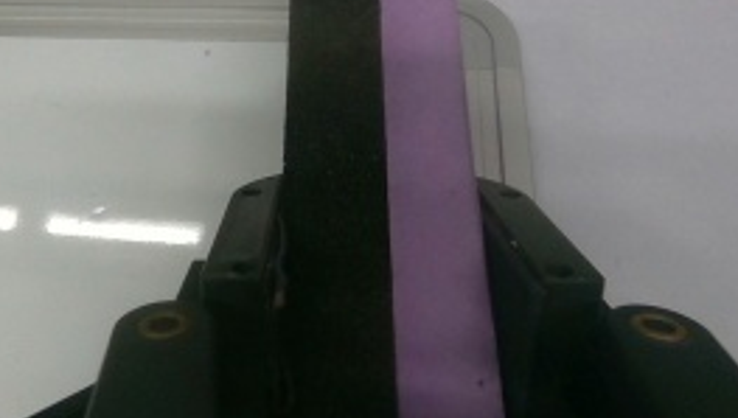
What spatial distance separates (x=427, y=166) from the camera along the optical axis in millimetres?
97

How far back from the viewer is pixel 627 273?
0.483 feet

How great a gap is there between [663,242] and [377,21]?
89 mm

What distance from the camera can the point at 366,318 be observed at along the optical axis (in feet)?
0.279

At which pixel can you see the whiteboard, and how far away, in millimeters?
[1,281], 131 millimeters

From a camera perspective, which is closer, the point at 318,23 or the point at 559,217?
the point at 318,23

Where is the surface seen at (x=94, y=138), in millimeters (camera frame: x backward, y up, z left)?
(-146, 18, 69)

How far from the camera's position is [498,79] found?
0.154m

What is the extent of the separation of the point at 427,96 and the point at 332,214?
27mm

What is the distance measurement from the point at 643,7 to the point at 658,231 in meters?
0.071

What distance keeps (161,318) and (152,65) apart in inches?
4.07

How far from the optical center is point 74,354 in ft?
0.412

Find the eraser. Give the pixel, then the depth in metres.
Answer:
[388, 225], 0.092 metres

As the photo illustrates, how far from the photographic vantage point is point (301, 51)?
0.354 ft

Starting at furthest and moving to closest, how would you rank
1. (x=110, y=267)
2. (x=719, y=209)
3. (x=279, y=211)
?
(x=719, y=209), (x=110, y=267), (x=279, y=211)

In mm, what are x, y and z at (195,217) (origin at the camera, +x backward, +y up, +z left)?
(-139, -2, 41)

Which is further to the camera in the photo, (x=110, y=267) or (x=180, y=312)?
(x=110, y=267)

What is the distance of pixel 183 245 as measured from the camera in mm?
137

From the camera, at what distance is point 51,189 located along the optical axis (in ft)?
0.460
